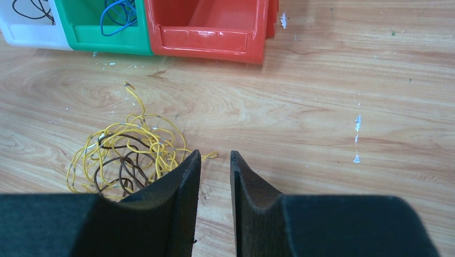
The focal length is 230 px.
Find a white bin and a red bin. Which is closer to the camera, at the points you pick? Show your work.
White bin: at (30, 33), depth: about 29.9 cm
Red bin: at (218, 29), depth: about 21.5 cm
Depths: 21.5 < 29.9
Closer: red bin
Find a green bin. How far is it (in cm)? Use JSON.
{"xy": [79, 12], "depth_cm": 27.7}
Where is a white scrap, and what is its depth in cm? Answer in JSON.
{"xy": [283, 16], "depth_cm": 26.3}
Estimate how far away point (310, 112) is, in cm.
20.9
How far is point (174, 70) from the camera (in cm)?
26.8
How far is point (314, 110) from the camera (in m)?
0.209
